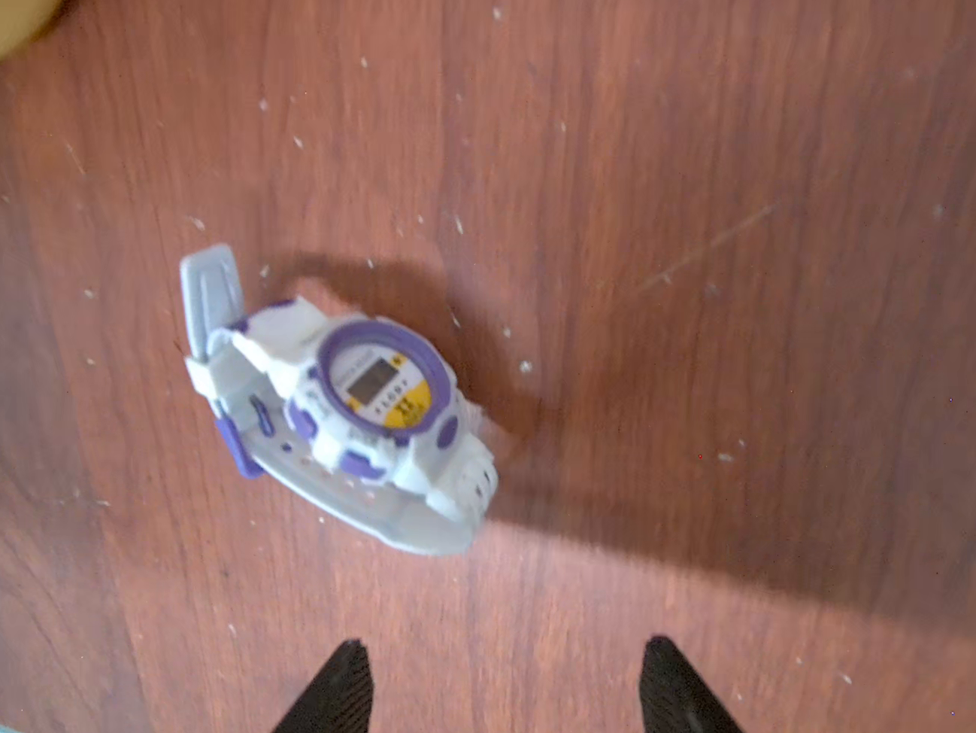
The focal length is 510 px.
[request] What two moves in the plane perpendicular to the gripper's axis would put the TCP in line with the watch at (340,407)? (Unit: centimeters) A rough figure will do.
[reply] Left by 3 cm, up by 5 cm.
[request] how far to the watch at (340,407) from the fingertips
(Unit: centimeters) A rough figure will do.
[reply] About 6 cm.
